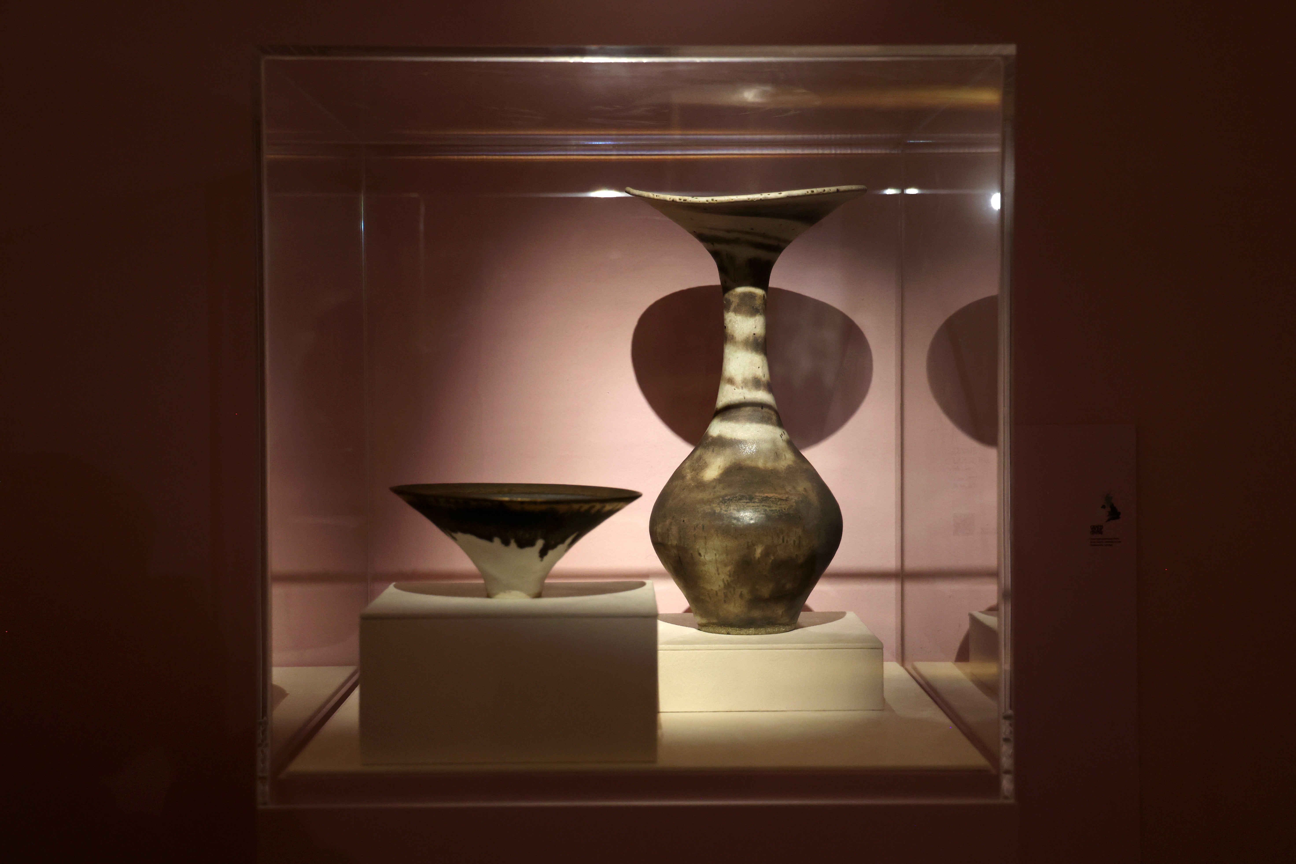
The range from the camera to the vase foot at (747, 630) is 1.29 m.
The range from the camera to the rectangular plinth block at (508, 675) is 1.15 m.
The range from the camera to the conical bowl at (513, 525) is 1.19 m.
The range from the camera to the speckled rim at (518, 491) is 1.33 m.
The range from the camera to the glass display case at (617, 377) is 1.44 m.
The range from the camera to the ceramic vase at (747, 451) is 1.29 m.
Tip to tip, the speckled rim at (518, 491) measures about 0.21 m.
